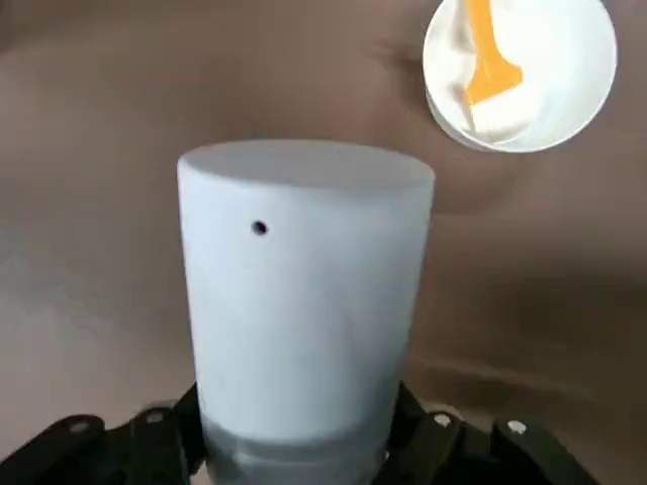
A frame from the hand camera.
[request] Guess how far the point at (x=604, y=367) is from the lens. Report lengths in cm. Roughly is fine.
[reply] 29 cm
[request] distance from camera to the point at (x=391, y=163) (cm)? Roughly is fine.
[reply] 9 cm
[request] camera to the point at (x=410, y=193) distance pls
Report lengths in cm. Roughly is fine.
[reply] 8 cm
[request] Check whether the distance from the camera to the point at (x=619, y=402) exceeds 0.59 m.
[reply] No
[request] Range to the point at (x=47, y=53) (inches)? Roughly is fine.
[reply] 12 in
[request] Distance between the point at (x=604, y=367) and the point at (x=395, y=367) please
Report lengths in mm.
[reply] 273 mm
